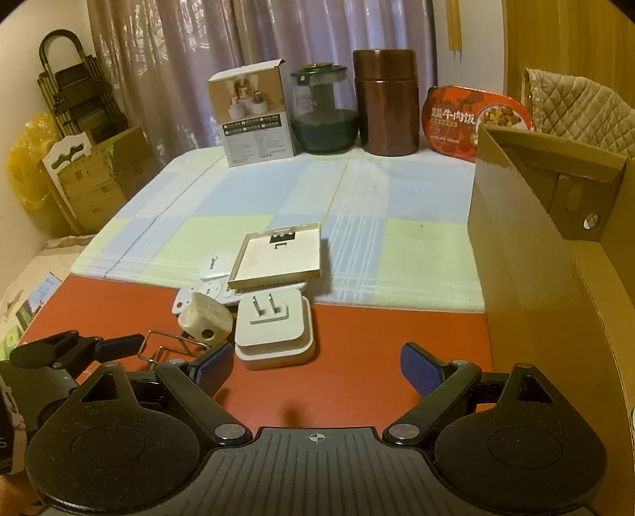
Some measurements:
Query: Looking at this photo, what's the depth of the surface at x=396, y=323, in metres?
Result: 0.242 metres.
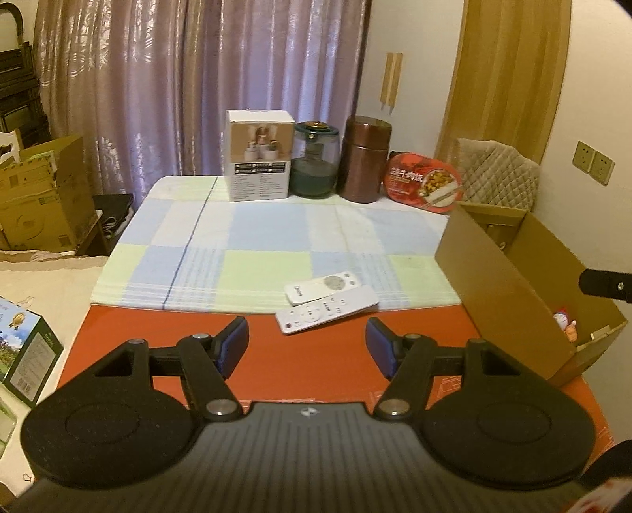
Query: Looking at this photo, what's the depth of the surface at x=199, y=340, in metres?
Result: 0.097 metres.
